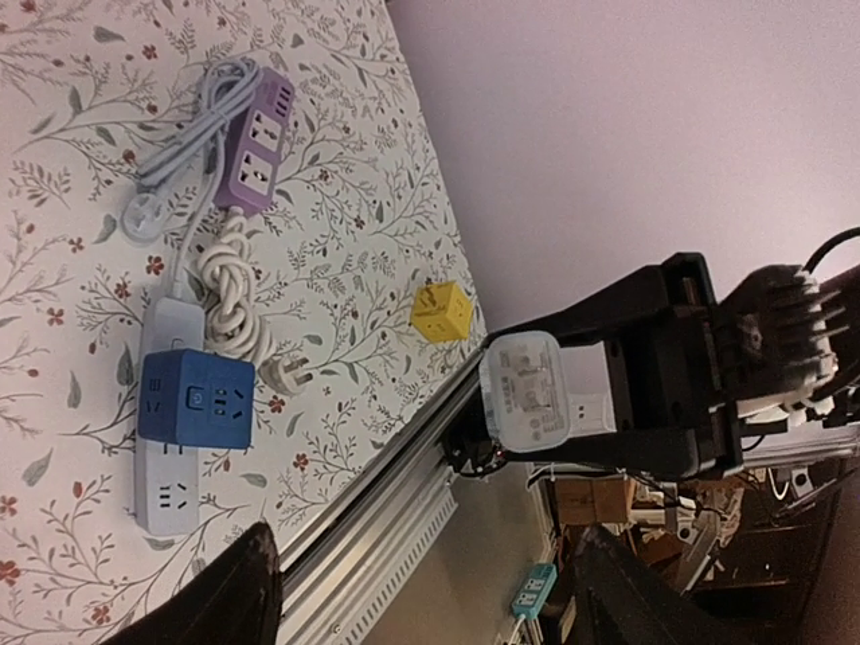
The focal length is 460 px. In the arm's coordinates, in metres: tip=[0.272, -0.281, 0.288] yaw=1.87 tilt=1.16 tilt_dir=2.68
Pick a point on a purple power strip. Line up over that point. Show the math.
Purple power strip: pixel (258, 133)
Where the gripper would land: (71, 455)
Offset right in the image ≈ 0.101 m
Offset up in the image ≈ 0.297 m
Image right, in the arm's axes = (cos(yaw), sin(yaw)) = (cos(1.87), sin(1.87)) = (-0.295, 0.956)
Image up, in the arm's axes = (-sin(yaw), cos(yaw)) = (-0.956, -0.295)
Move = offset right × image right + offset up × image up = 0.101 × (-0.295, 0.956) + 0.297 × (-0.956, -0.295) = (-0.314, 0.009) m
Target = tip + move = (0.272, -0.281) + (-0.314, 0.009) = (-0.042, -0.272) m
Length of the move = √((-0.314)² + 0.009²) = 0.314 m
Lined up before the move (within 0.02 m)? 0.314 ≥ 0.02, so no
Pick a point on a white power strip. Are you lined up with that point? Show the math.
White power strip: pixel (165, 469)
Where the gripper would land: (71, 455)
Offset right in the image ≈ 0.065 m
Offset up in the image ≈ -0.002 m
Image right, in the arm's axes = (cos(yaw), sin(yaw)) = (cos(1.87), sin(1.87)) = (-0.295, 0.956)
Image up, in the arm's axes = (-sin(yaw), cos(yaw)) = (-0.956, -0.295)
Move = offset right × image right + offset up × image up = 0.065 × (-0.295, 0.956) + (-0.002) × (-0.956, -0.295) = (-0.017, 0.063) m
Target = tip + move = (0.272, -0.281) + (-0.017, 0.063) = (0.255, -0.218) m
Length of the move = √((-0.017)² + 0.063²) = 0.065 m
Lined up (within 0.02 m)? 0.065 ≥ 0.02, so no
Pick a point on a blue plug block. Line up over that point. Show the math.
Blue plug block: pixel (195, 402)
Where the gripper would land: (71, 455)
Offset right in the image ≈ 0.052 m
Offset up in the image ≈ 0.045 m
Image right, in the arm's axes = (cos(yaw), sin(yaw)) = (cos(1.87), sin(1.87)) = (-0.295, 0.956)
Image up, in the arm's axes = (-sin(yaw), cos(yaw)) = (-0.956, -0.295)
Move = offset right × image right + offset up × image up = 0.052 × (-0.295, 0.956) + 0.045 × (-0.956, -0.295) = (-0.058, 0.036) m
Target = tip + move = (0.272, -0.281) + (-0.058, 0.036) = (0.214, -0.245) m
Length of the move = √((-0.058)² + 0.036²) = 0.068 m
Lined up before the move (within 0.02 m)? 0.068 ≥ 0.02, so no
